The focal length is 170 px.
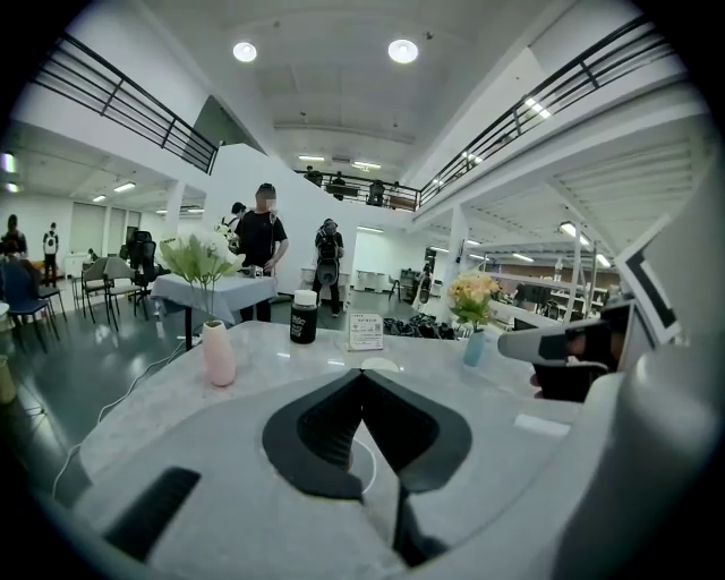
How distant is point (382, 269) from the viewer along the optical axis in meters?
5.561

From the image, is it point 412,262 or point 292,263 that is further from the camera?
point 412,262

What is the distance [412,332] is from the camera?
241.4cm

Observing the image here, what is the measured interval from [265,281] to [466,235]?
325.5 cm

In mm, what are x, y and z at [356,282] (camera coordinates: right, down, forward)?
(-201, -94, 5601)

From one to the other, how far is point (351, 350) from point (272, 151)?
7.444 metres

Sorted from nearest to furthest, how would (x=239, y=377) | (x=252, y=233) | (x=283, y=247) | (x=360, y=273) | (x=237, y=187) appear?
(x=239, y=377), (x=252, y=233), (x=283, y=247), (x=237, y=187), (x=360, y=273)

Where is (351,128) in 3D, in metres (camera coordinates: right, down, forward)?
(-0.343, -5.077, 4.376)

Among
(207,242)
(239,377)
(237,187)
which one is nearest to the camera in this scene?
(207,242)

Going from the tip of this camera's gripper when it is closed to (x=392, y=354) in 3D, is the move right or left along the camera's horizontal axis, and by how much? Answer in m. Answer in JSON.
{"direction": "right", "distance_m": 0.089}

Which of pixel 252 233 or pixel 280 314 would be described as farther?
pixel 280 314

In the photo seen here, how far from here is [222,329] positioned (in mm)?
259

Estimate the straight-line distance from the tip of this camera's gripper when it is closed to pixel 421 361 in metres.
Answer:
0.458

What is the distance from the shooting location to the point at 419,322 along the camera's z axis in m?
2.784

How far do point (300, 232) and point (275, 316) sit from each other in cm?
183.9

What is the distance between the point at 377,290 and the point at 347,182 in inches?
144.18

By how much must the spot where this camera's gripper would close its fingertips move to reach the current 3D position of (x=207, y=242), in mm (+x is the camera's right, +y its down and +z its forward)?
(-261, -123, 110)

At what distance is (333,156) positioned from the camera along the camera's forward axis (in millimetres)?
5046

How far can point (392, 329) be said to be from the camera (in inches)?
98.31

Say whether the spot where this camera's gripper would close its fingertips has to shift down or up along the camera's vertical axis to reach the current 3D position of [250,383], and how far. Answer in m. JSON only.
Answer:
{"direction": "down", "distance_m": 0.150}

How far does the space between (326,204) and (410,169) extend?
132.06 inches

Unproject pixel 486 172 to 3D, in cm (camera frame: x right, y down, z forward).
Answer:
(189.2, -172.2, 198.9)

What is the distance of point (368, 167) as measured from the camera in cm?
510.6

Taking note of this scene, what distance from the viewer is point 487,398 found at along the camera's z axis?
12.60 inches

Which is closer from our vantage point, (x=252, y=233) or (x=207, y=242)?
(x=207, y=242)

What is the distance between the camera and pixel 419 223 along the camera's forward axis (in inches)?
183.53

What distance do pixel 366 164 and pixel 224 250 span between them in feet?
20.692
